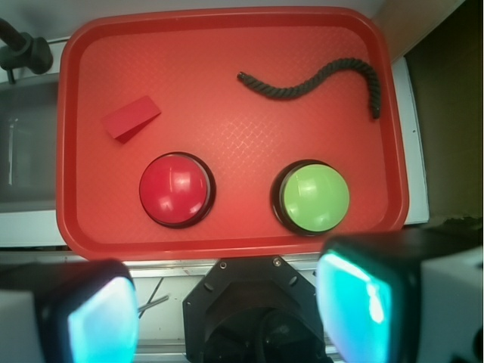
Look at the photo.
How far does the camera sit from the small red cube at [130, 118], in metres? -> approx. 0.289 metres
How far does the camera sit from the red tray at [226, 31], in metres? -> approx. 0.313 metres
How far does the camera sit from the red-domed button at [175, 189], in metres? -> approx. 0.263 metres
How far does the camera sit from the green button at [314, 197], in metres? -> approx. 0.264 metres
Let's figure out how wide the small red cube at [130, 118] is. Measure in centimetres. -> approx. 3.4 centimetres
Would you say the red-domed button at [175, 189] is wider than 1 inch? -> yes
